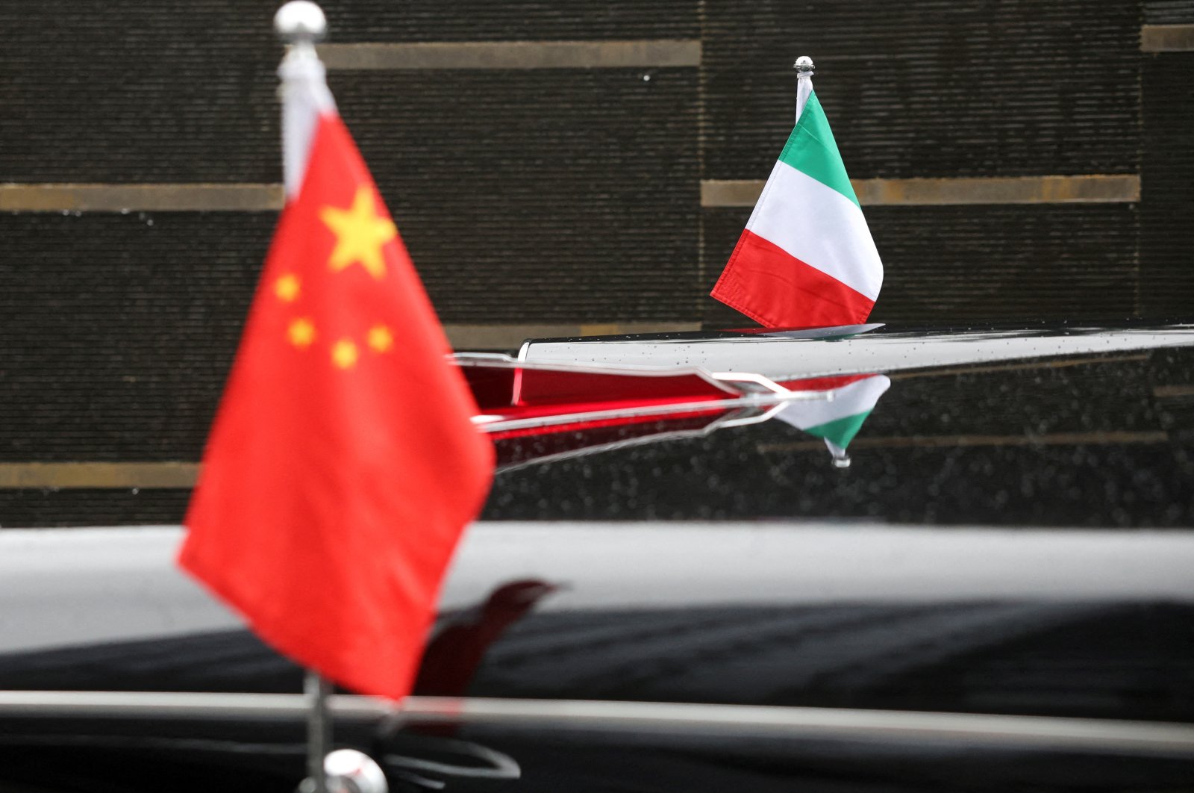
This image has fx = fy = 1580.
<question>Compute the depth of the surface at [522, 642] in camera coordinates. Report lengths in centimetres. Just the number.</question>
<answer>92</answer>
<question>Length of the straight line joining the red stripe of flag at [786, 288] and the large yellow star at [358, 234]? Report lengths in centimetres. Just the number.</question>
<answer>113</answer>
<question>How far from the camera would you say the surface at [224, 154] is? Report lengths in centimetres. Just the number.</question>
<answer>287</answer>
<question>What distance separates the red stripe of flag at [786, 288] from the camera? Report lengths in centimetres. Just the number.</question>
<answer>201</answer>
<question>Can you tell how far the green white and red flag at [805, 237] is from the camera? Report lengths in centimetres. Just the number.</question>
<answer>201</answer>
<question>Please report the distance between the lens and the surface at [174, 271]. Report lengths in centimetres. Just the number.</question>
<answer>289</answer>
